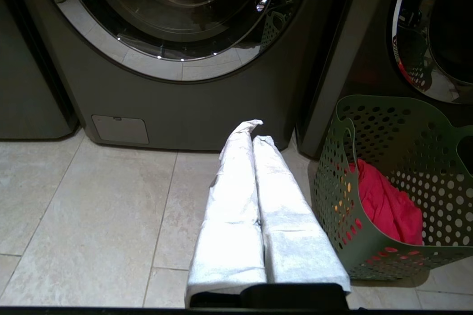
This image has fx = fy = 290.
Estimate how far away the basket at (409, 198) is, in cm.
68.8
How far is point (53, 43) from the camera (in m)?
0.703
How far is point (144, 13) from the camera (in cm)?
64.8
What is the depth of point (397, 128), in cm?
79.6
